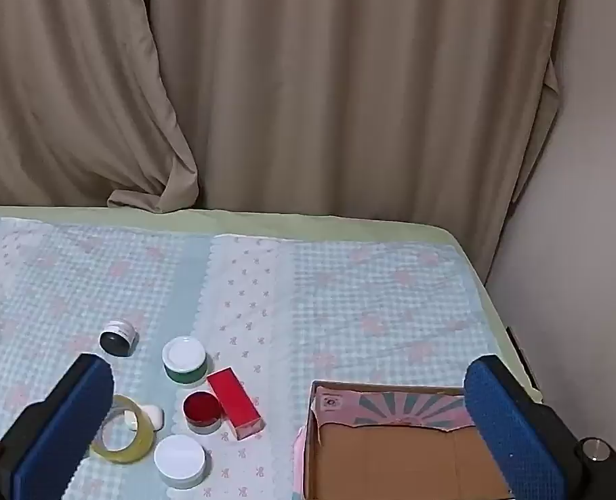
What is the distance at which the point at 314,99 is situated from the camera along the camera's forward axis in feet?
2.951

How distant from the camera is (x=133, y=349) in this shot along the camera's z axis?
2.143ft

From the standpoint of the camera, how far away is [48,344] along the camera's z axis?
24.63 inches

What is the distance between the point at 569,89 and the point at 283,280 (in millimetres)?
762

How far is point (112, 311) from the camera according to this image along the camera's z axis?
27.90 inches

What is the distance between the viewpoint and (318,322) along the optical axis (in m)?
0.742

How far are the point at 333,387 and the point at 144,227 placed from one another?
0.625 meters

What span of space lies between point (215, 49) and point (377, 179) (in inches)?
20.28

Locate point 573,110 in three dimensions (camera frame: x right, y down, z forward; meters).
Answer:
(0.585, -0.299, 0.735)

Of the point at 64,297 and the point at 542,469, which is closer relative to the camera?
the point at 542,469

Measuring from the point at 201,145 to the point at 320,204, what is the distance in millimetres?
337

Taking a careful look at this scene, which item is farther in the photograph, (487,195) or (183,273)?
(487,195)

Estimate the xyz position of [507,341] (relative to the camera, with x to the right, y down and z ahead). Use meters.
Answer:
(0.386, 0.176, 0.721)

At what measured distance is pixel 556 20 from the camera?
0.691m

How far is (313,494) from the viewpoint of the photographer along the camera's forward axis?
0.485 m

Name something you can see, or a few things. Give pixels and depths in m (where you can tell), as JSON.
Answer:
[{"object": "white lid", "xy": [185, 360], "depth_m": 0.598}, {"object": "open cardboard box", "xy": [405, 460], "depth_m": 0.533}, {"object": "red box", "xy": [234, 402], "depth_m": 0.560}, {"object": "red round lid", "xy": [202, 410], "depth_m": 0.546}, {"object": "tape ring", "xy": [124, 431]}, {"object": "black-lidded jar", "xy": [117, 338], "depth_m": 0.620}]

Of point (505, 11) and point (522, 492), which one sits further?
point (505, 11)

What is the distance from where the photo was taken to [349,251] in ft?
2.979
